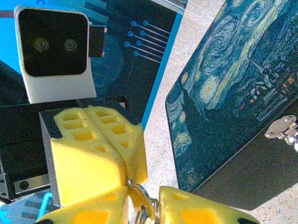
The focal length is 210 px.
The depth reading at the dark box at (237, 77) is 7.7 inches.
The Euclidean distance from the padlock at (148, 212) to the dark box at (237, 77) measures 6.1 inches.
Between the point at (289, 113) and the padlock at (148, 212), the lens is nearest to the padlock at (148, 212).
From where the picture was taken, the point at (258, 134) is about 6.1 inches away.
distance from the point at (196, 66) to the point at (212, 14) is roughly 10.7 inches
